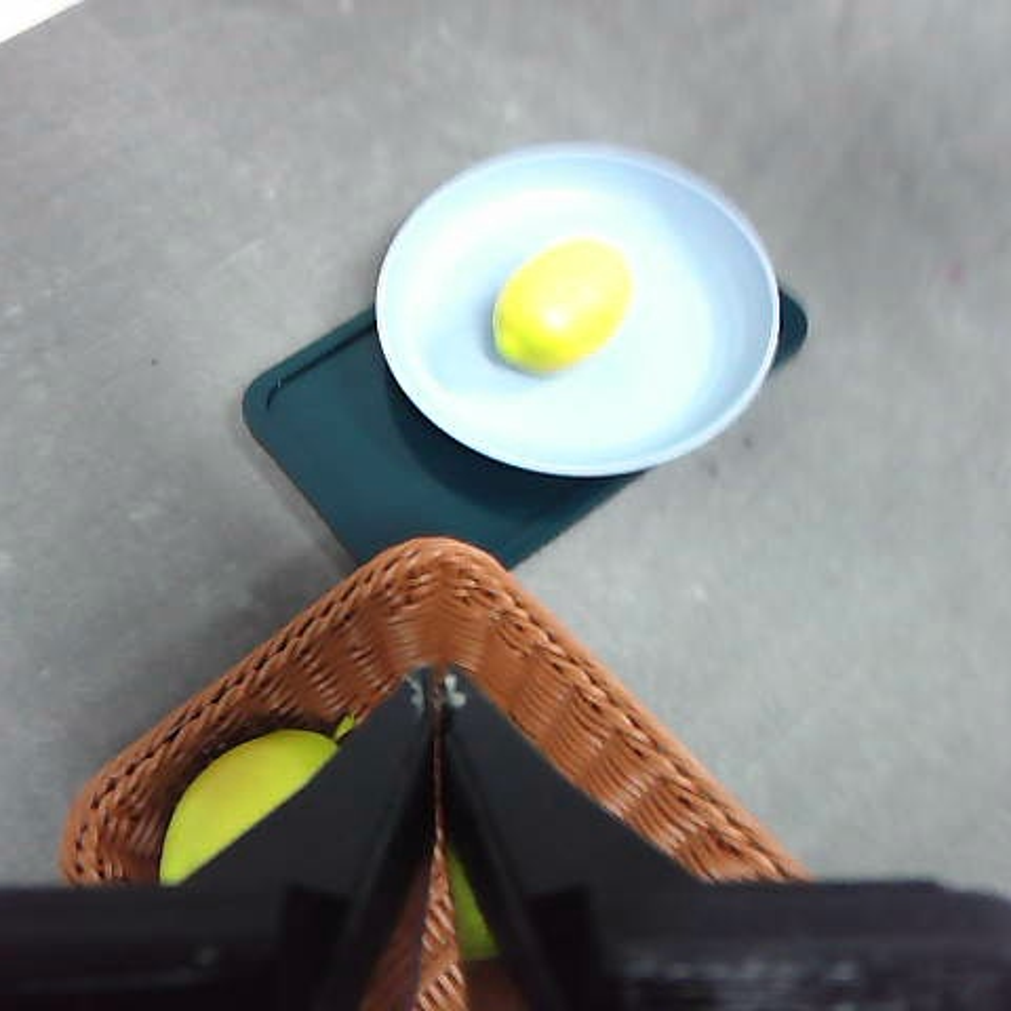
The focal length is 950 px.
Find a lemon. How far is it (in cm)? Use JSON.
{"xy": [563, 304], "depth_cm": 45.5}
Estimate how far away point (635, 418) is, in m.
0.48
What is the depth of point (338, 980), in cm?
7.1
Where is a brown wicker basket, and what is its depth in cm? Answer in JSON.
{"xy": [432, 601], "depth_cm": 40.1}
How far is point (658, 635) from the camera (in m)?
0.43
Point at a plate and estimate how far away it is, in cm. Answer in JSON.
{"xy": [685, 363], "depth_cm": 49.4}
